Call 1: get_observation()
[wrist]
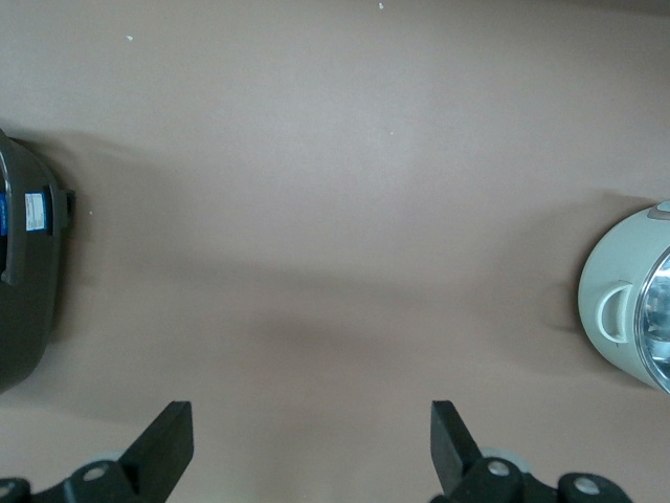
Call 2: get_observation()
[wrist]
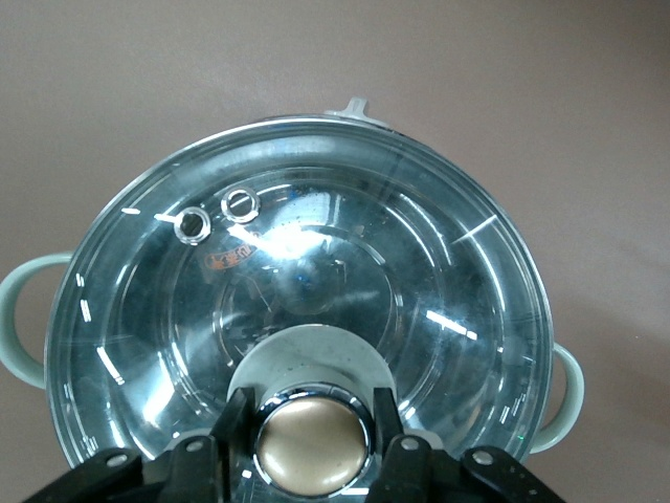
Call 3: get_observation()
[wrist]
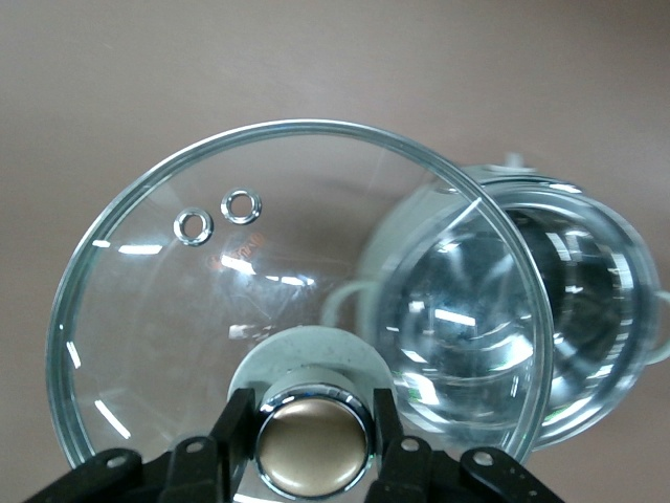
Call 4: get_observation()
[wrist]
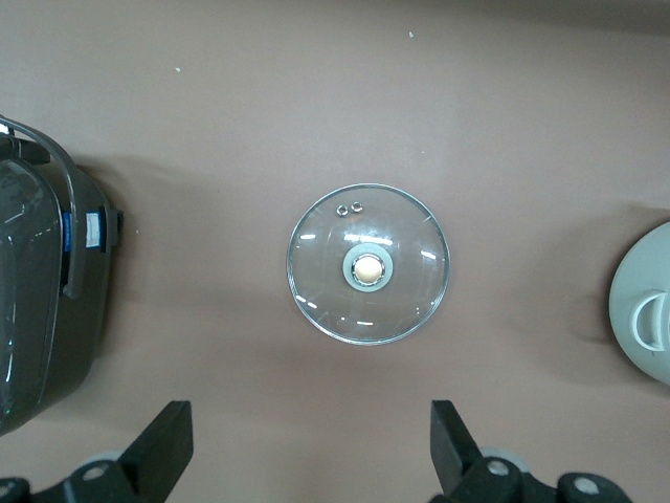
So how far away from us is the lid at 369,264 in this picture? 58.6 centimetres
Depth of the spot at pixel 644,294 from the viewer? 50.6 centimetres
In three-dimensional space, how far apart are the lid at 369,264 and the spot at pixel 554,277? 27.7 centimetres
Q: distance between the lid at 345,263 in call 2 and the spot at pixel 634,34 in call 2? 30.1 centimetres
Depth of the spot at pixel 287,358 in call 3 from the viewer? 16.0 centimetres
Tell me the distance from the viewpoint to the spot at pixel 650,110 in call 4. 56.8 centimetres
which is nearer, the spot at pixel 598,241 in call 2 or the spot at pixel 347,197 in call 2 the spot at pixel 347,197 in call 2
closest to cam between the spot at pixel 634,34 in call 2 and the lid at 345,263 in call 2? the lid at 345,263 in call 2
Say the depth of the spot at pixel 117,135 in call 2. 29.7 centimetres
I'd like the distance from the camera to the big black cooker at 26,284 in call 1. 48.5 centimetres
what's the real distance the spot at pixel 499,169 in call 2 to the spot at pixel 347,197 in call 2 17.0 centimetres
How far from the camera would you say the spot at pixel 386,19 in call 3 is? 39.3 centimetres
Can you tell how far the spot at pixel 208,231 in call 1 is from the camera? 57.8 centimetres
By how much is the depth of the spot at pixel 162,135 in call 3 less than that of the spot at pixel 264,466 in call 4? 22.1 centimetres
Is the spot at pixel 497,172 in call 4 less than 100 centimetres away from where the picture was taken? yes
